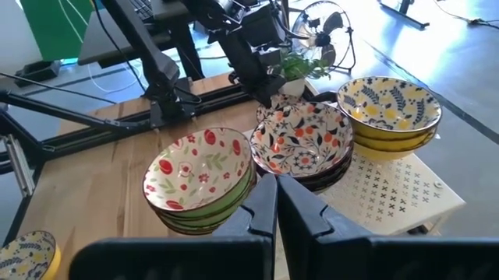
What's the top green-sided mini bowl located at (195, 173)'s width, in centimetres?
11.6 cm
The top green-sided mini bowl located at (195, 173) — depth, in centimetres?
31.4 cm
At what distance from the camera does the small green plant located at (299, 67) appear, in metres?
0.629 m
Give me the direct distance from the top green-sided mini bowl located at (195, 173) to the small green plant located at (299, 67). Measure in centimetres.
42.8 cm
